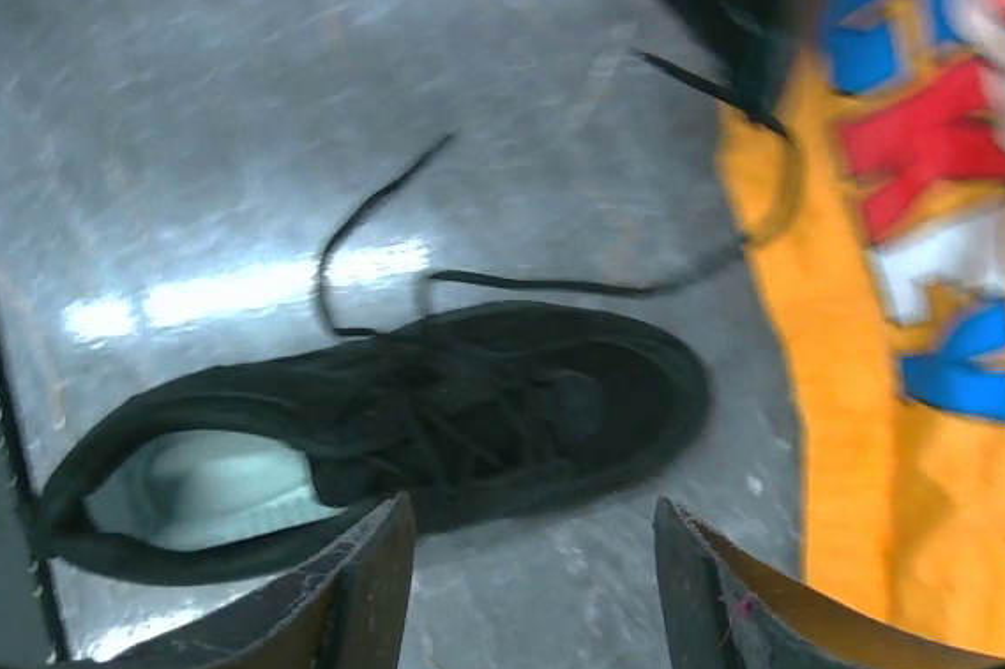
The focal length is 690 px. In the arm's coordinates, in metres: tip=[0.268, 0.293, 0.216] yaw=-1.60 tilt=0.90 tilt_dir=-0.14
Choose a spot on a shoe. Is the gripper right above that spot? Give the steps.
Shoe: at (500, 410)
Where the gripper would land: (493, 485)
Gap right in the picture ≈ 0.003 m
Gap up in the picture ≈ 0.028 m
Picture right, in the arm's axes = (cos(yaw), sin(yaw)) = (cos(-1.60), sin(-1.60)) = (-0.029, -1.000)
Picture up, in the arm's axes = (-sin(yaw), cos(yaw)) = (1.000, -0.029)
Move = gap right · picture right + gap up · picture up = 0.003 · (-0.029, -1.000) + 0.028 · (1.000, -0.029) = (0.028, -0.004) m
Goal = tip + move = (0.268, 0.293) + (0.028, -0.004) = (0.296, 0.289) m
Length of the move = √(0.028² + (-0.004)²) = 0.028 m
Lined up (within 0.02 m)? 0.028 ≥ 0.02, so no
